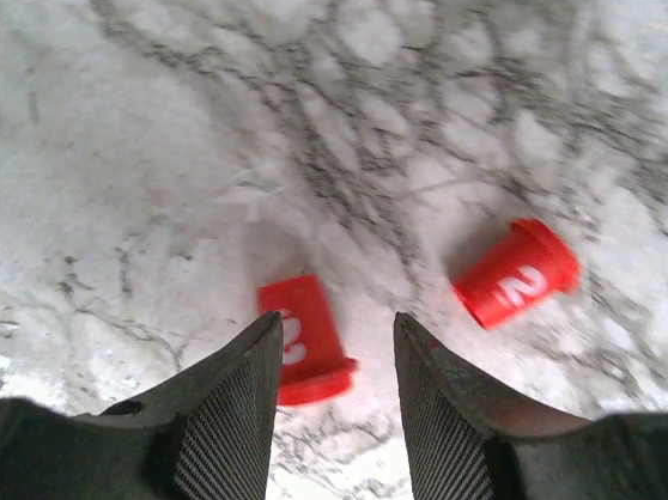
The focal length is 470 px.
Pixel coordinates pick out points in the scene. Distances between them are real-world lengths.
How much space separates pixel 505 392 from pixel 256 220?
125 millimetres

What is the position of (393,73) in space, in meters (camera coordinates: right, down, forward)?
(0.024, -0.072, 0.193)

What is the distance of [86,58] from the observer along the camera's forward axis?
0.562 ft

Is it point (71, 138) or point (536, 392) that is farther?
point (536, 392)

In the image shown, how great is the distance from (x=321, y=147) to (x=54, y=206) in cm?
10.1

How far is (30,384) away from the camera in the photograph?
172 mm

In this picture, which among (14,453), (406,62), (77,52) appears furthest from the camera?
(406,62)

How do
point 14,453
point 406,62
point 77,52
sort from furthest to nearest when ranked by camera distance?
1. point 406,62
2. point 77,52
3. point 14,453

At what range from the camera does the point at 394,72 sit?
0.635ft

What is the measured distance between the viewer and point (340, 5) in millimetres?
188

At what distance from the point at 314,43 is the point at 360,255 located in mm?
86

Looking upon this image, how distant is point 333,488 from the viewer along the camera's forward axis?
197 mm

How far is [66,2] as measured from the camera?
0.17 m

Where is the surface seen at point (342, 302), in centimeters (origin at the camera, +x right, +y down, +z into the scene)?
(0.4, 2.2, 19.4)

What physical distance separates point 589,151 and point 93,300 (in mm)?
220

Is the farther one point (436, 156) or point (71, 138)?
point (436, 156)

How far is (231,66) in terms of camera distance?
181 mm

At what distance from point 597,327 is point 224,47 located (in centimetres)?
20.5

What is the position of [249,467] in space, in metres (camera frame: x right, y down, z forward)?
(-0.018, 0.047, 0.100)

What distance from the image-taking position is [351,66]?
0.19 metres

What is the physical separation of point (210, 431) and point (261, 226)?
0.12 m

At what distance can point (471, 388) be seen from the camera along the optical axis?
0.09 meters
